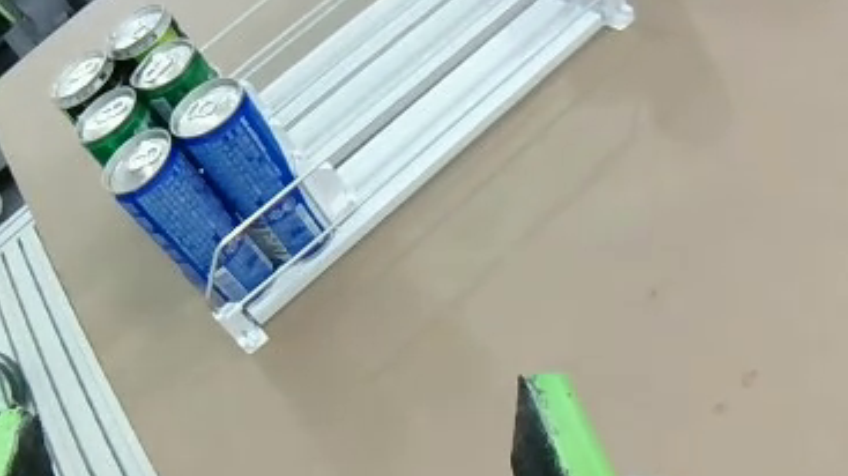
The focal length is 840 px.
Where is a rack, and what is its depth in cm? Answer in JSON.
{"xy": [377, 79], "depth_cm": 68.1}
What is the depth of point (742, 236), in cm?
44.1
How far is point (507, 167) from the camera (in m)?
0.56
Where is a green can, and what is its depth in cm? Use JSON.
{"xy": [112, 123], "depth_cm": 55.1}
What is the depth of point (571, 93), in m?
0.58
